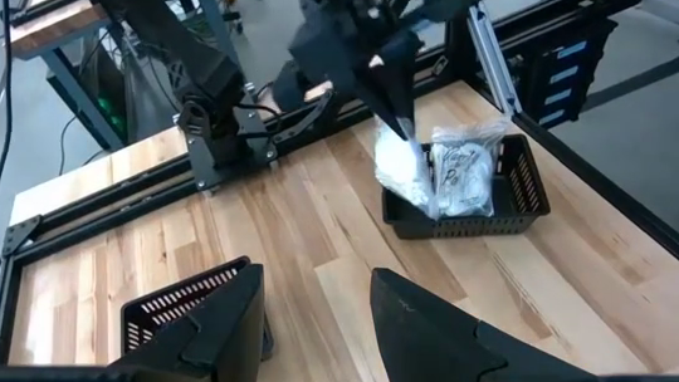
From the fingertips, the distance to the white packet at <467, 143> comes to 386 mm.
